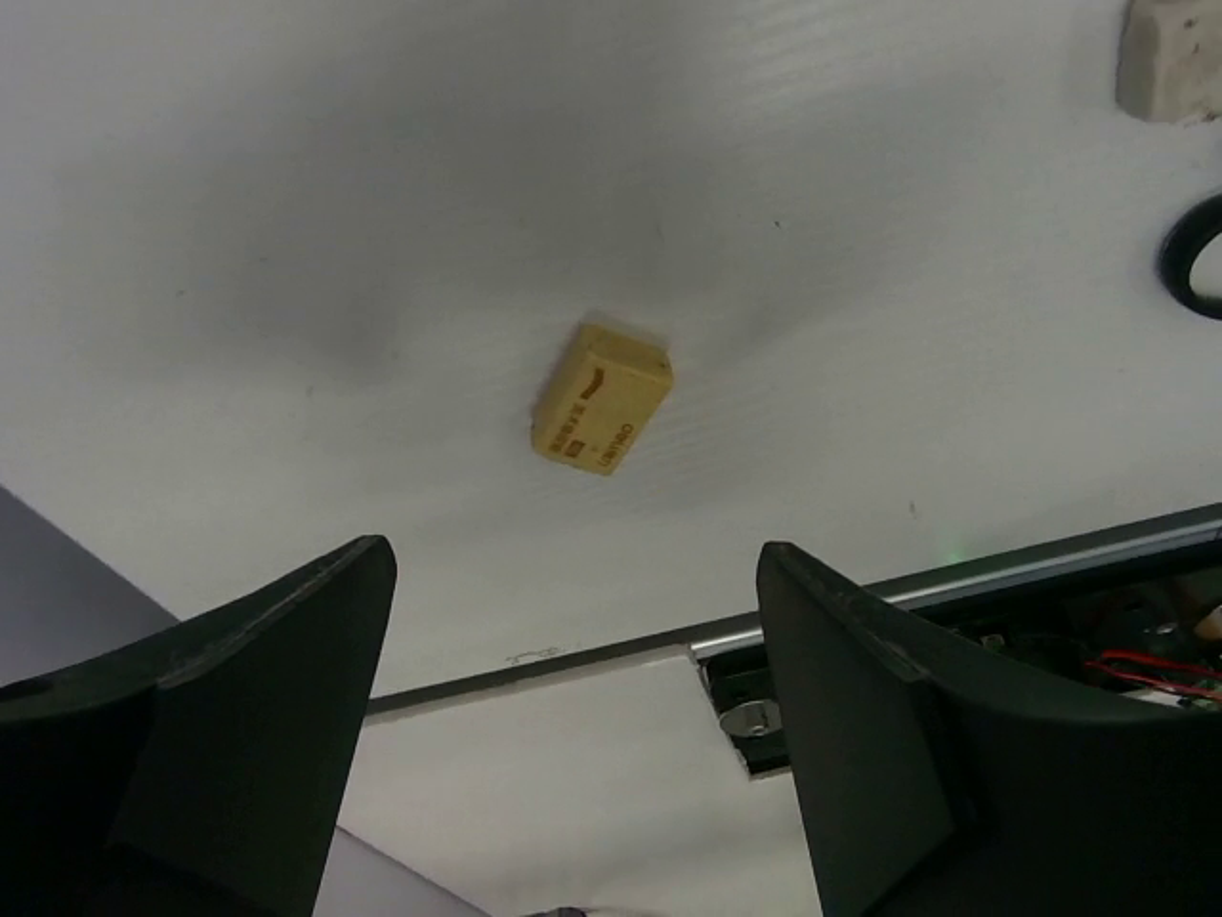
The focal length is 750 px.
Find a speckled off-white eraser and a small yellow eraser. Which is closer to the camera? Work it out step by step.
Speckled off-white eraser: pixel (1169, 77), depth ≈ 13.0 cm
Small yellow eraser: pixel (613, 381), depth ≈ 16.5 cm
Depths: 13.0 < 16.5
Answer: speckled off-white eraser
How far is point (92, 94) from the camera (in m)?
0.126
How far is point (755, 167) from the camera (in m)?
0.143
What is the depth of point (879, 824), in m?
0.085
